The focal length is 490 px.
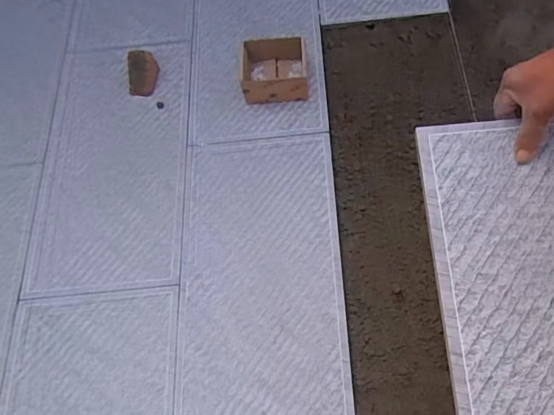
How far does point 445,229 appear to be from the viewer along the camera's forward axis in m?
0.512

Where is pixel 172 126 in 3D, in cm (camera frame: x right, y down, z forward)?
(-21.7, -17.2, 109.0)

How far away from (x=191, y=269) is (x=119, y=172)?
0.921ft

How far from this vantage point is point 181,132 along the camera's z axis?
107.8 centimetres

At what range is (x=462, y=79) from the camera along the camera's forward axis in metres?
1.042

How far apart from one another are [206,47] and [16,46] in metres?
0.467

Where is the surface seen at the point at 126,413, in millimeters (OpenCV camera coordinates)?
(-248, 347, 839)

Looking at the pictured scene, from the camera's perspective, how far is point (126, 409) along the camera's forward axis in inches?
33.16

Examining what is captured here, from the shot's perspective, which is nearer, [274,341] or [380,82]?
[274,341]

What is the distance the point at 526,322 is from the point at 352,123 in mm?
649

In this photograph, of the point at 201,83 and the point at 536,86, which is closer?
the point at 536,86

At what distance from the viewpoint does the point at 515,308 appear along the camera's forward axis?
47.0 centimetres

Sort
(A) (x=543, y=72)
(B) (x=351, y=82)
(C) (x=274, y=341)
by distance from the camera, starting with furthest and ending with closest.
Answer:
1. (B) (x=351, y=82)
2. (C) (x=274, y=341)
3. (A) (x=543, y=72)

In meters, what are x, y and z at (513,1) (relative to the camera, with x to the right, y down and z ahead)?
(0.625, -0.544, 1.239)

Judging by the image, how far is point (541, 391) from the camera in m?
0.438

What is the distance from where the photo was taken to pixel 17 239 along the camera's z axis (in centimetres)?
102.5

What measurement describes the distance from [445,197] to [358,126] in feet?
1.725

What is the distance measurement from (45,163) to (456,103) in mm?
882

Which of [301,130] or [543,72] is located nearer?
[543,72]

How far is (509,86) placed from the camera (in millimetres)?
519

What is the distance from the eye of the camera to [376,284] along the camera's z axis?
868mm

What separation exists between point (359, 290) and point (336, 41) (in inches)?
23.61

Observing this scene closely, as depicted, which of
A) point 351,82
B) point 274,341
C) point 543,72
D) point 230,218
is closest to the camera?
point 543,72
